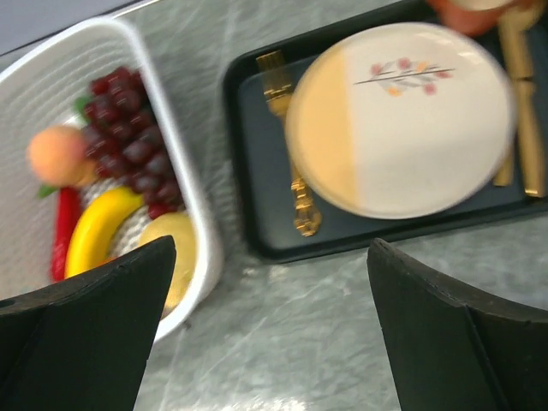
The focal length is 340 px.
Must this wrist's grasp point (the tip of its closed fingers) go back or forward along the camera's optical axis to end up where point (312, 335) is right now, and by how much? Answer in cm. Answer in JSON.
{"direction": "forward", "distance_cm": 16.9}

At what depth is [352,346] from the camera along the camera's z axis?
307mm

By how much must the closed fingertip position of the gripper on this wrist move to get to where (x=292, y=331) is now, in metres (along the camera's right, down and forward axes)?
(0.017, 0.105, 0.174)

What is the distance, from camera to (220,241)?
1.174 ft

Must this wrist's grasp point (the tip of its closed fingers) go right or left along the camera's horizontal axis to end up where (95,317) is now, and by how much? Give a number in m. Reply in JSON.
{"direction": "left", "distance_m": 0.043}

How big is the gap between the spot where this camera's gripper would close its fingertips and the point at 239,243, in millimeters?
214

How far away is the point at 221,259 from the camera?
0.339 m

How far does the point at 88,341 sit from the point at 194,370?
289 millimetres

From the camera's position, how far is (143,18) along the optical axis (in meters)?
0.473

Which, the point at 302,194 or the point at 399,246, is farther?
the point at 302,194

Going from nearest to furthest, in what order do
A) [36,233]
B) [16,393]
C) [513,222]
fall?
[16,393] < [513,222] < [36,233]

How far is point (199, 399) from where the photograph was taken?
331 millimetres

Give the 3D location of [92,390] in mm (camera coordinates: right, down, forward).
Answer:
(-49, 49, 87)

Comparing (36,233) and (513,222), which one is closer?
(513,222)

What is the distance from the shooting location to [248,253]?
35.2 cm

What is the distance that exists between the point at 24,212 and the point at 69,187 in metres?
0.101

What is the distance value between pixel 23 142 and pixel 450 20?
554 mm

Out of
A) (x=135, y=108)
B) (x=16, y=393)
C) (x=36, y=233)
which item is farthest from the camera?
(x=36, y=233)

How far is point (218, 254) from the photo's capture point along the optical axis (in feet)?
1.073

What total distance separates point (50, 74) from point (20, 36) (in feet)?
0.672

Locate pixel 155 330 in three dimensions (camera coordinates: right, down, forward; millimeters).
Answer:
(-48, 48, 128)

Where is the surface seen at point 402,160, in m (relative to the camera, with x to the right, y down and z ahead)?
(0.119, -0.042, 0.328)

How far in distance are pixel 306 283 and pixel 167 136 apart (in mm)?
192

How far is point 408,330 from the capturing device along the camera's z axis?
0.100m

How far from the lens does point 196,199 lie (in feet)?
0.935

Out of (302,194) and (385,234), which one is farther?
(302,194)

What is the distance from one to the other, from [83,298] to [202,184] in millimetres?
310
